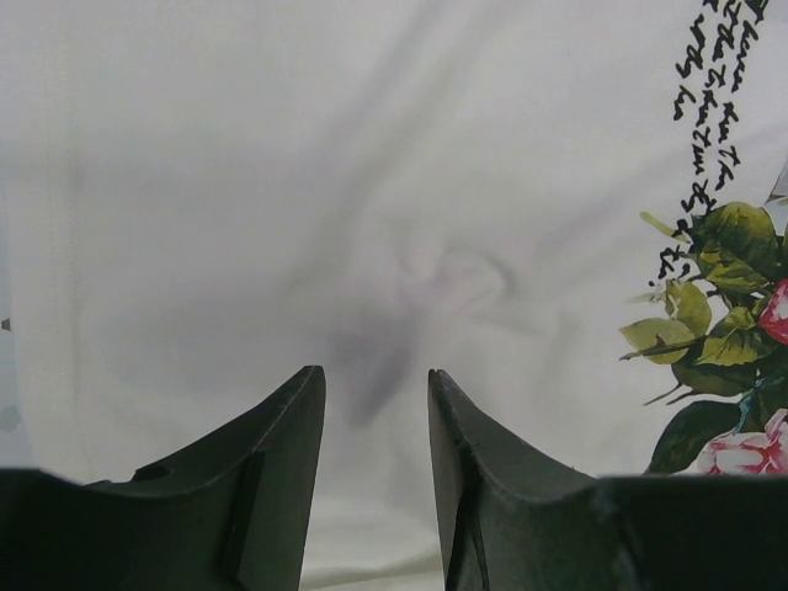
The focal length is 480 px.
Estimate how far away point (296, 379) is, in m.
0.128
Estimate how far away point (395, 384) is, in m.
0.184
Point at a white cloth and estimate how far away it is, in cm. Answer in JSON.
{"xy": [376, 191], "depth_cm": 16.7}
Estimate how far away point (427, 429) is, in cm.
18.9
